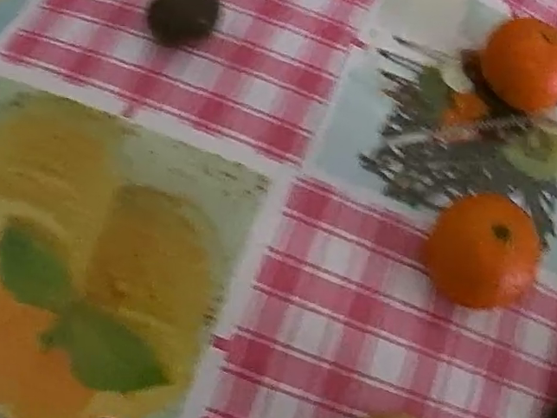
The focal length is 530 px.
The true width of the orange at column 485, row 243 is 36 mm.
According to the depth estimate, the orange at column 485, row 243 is 153 mm from the camera.
